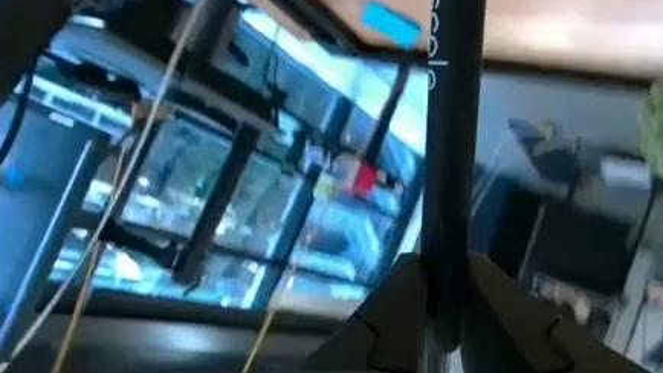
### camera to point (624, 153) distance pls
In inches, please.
109.8 inches

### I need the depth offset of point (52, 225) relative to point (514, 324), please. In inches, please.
29.2 inches

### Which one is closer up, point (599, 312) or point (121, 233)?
Point (121, 233)

